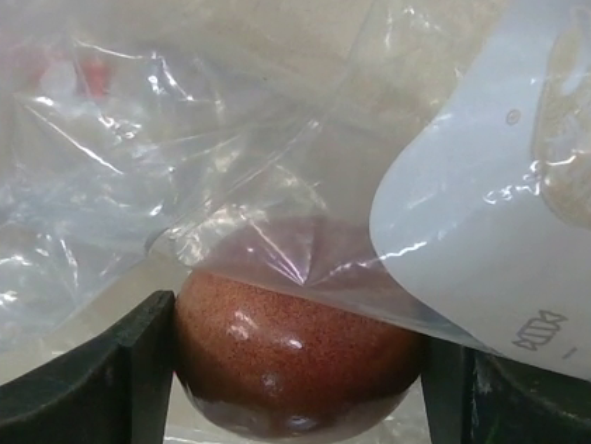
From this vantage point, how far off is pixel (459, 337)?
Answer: 10.9 centimeters
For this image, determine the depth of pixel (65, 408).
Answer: 7.5 centimeters
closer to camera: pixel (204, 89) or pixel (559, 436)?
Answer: pixel (559, 436)
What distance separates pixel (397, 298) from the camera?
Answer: 12.3 centimeters
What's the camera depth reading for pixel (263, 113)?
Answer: 17.3 centimeters
